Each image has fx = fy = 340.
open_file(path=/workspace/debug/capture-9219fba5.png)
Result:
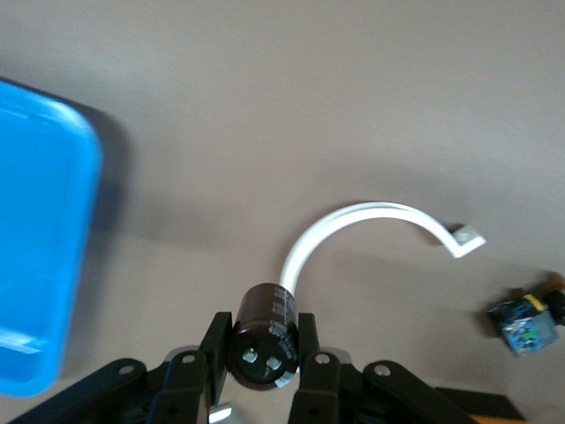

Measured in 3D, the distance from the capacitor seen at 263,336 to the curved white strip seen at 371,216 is 15.9 cm.
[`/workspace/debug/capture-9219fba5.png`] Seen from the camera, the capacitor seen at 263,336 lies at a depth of 13.8 cm.
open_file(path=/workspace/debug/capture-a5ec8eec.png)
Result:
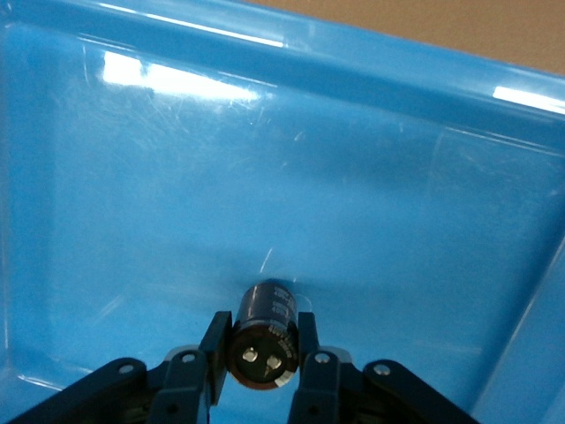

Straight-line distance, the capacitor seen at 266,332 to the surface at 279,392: 9.4 cm.
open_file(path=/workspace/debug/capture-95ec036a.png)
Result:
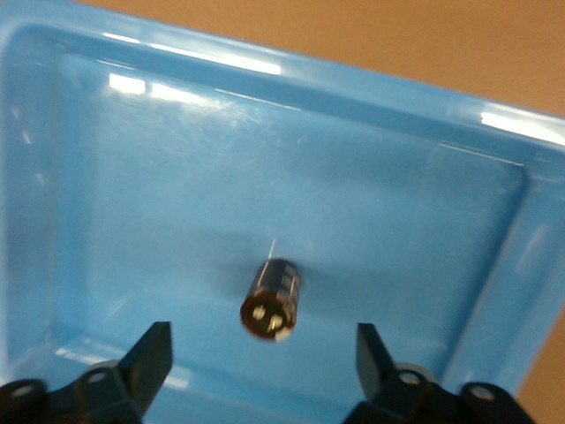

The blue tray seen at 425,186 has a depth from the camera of 19.8 cm.
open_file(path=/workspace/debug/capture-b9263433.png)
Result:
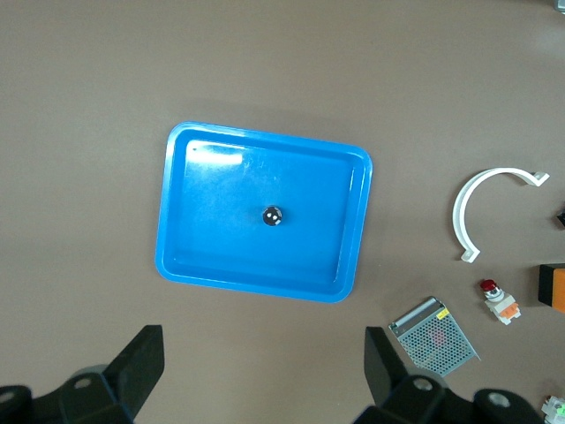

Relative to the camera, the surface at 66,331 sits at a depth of 60.5 cm.
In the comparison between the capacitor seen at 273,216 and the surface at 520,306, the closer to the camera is the capacitor seen at 273,216.
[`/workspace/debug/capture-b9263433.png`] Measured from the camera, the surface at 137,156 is 57.6 cm away.
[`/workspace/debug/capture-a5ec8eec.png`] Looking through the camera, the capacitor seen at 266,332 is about 13.6 cm away.
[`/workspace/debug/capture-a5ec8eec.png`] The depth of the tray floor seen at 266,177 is 16.9 cm.
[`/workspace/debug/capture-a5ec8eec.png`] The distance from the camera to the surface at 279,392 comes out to 20.7 cm.
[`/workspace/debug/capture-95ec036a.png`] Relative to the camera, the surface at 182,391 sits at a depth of 25.4 cm.
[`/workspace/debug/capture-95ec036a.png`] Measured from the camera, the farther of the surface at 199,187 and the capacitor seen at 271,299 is the surface at 199,187.
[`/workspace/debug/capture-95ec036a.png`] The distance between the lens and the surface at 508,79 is 18.1 cm.
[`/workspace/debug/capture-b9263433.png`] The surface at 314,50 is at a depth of 56.5 cm.
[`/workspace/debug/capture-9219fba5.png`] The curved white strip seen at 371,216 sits 26.9 cm from the camera.
